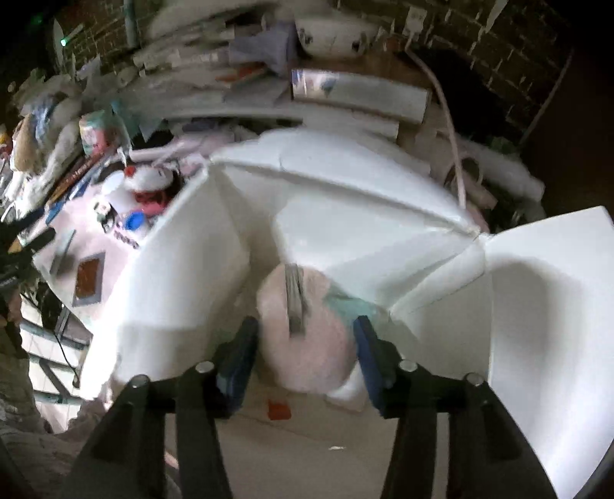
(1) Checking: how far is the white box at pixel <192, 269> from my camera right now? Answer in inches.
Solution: 4.8 inches.
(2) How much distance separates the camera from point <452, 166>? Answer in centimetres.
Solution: 21.4 centimetres.
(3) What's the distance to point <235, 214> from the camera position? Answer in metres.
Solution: 0.147 metres.
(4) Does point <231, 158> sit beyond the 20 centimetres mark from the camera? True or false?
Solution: False.
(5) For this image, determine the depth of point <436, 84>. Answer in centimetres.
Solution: 18.7 centimetres.
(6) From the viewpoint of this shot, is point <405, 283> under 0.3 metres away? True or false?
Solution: True.
